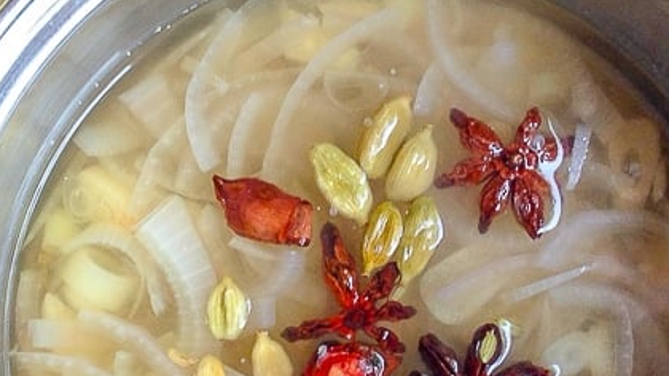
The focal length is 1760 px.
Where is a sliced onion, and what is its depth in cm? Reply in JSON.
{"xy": [180, 268], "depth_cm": 34.1}
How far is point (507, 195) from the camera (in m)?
0.341
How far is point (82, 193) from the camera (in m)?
0.347
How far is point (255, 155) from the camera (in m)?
0.342
